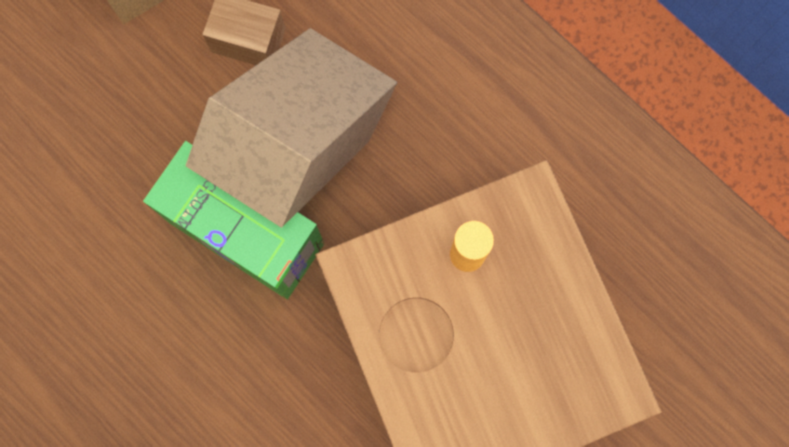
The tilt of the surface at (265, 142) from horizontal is 45 deg.
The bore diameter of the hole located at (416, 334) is 3 centimetres.
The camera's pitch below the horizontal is 80 deg.
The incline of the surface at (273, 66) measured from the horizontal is 44 deg.
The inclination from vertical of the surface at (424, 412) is 90 deg.
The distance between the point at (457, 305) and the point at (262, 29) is 19 centimetres.
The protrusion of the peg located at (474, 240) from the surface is 4 centimetres.
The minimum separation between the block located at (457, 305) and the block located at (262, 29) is 12 centimetres.
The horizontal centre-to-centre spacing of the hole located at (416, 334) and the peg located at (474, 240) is 4 centimetres.
